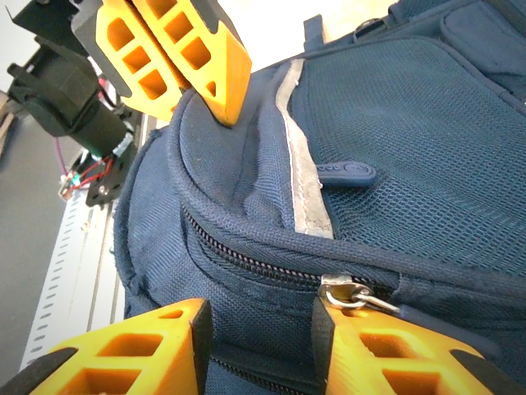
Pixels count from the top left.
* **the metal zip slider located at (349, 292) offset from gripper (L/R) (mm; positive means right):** 22
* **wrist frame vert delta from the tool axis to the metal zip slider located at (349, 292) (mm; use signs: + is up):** 13
